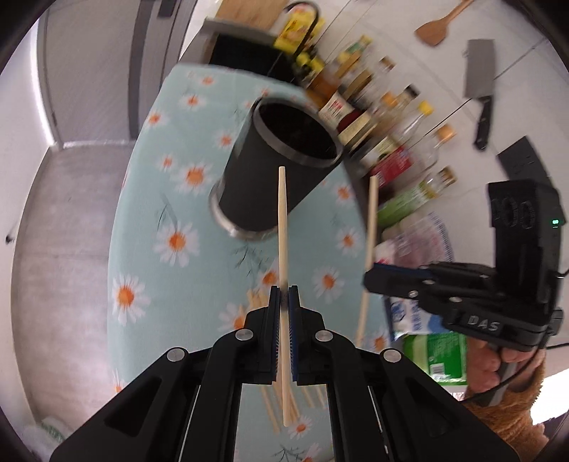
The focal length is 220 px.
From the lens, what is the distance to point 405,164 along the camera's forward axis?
0.39 metres

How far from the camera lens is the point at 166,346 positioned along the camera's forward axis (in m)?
0.21

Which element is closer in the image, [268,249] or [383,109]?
[268,249]

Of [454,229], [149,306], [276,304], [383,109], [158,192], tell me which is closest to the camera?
[276,304]

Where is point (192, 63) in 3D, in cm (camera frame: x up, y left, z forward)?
(47.1, 25.4, 41.4)

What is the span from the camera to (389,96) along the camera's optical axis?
35.6 centimetres

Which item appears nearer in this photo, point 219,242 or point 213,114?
point 219,242

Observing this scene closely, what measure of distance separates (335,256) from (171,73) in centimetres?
56.8

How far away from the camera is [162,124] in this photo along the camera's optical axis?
1.018 ft

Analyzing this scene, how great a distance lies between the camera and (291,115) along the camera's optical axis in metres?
0.23

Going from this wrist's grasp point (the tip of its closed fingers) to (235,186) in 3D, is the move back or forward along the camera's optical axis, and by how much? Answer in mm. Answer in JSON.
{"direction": "forward", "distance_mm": 118}

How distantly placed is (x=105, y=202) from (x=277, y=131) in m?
1.25

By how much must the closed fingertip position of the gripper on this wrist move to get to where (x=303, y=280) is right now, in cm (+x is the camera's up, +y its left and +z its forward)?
(-3.0, -2.6, 19.6)

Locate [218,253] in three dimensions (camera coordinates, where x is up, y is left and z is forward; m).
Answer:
(-0.021, 0.090, 0.282)

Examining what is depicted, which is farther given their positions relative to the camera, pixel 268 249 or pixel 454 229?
pixel 454 229

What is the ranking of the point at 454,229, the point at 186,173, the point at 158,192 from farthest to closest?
the point at 454,229 → the point at 186,173 → the point at 158,192

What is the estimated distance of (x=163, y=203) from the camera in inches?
10.59

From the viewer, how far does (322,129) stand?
239 millimetres

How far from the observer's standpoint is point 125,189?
248mm

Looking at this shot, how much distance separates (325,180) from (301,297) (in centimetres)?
24.8

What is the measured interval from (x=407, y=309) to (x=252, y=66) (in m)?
1.07

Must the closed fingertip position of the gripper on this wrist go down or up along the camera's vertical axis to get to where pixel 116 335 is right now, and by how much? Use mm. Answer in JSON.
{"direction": "down", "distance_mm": 80}

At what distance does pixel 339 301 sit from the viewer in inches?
13.44

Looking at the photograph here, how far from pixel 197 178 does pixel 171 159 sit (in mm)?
56

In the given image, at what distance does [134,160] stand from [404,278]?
14.97 inches

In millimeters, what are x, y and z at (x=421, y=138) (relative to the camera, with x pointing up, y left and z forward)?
(225, -308, 393)

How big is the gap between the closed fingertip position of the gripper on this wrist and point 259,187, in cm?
13.1
